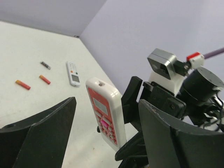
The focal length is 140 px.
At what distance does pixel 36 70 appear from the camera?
49.6 centimetres

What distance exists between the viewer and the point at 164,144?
80 mm

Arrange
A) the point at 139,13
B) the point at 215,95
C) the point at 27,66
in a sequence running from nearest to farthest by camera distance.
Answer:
the point at 215,95 < the point at 27,66 < the point at 139,13

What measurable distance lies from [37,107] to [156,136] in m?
0.41

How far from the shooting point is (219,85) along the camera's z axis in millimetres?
232

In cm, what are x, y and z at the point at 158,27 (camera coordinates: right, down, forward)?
(25.2, -31.0, 72.6)

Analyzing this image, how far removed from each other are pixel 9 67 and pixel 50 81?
0.432ft

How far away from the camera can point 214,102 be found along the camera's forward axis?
0.922ft

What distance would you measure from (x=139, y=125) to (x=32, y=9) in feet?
2.20

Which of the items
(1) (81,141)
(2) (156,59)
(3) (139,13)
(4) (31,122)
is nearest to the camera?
(4) (31,122)

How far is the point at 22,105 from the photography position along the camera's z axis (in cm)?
38.4

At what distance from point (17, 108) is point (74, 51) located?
0.48 m

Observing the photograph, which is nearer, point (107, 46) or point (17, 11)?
point (17, 11)

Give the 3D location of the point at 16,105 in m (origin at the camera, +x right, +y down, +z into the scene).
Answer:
(-0.261, 0.054, 0.373)

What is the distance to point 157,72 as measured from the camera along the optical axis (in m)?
0.23

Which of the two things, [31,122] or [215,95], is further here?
[215,95]

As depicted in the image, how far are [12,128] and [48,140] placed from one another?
1.10 inches

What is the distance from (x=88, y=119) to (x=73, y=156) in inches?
5.96

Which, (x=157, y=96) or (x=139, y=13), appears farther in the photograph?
(x=139, y=13)

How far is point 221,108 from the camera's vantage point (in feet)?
0.96

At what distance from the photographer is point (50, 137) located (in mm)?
93

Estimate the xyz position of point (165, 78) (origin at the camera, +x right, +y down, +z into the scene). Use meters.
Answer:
(0.091, -0.012, 0.229)

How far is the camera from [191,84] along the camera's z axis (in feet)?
0.83
